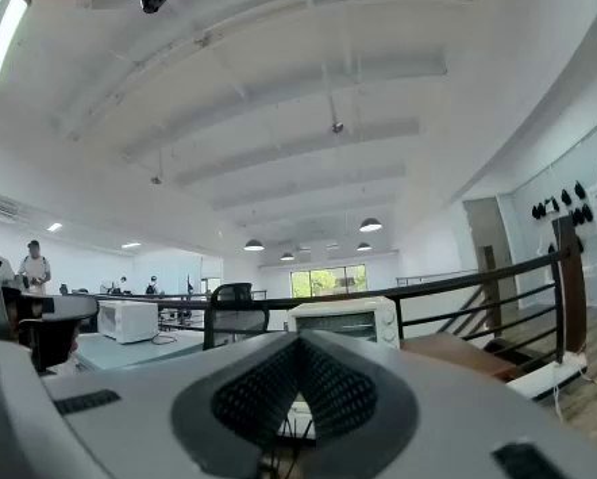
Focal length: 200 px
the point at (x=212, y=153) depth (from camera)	3637 millimeters
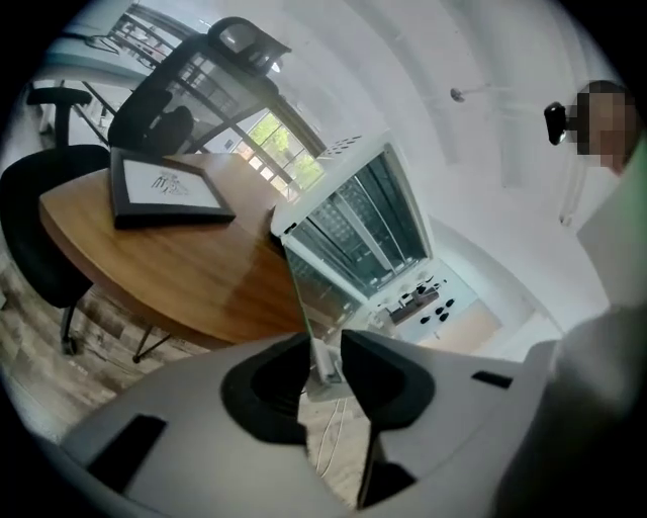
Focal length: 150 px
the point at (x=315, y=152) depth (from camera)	626 millimeters
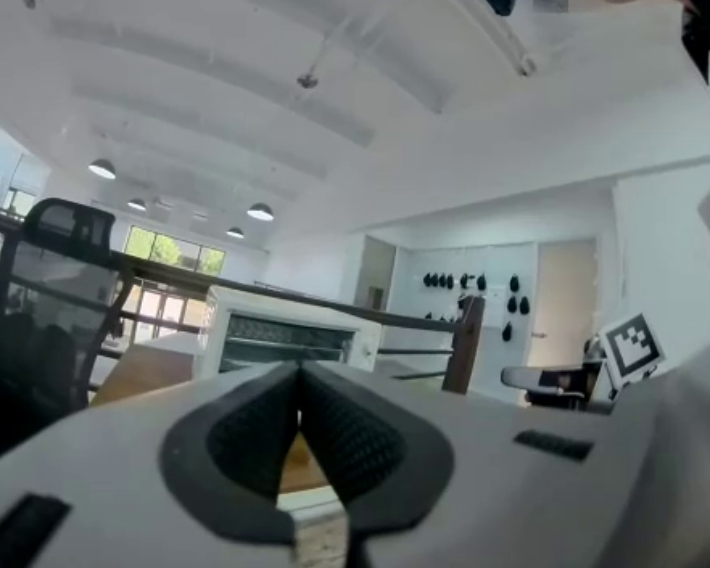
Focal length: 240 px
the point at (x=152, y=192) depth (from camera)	4410 millimeters
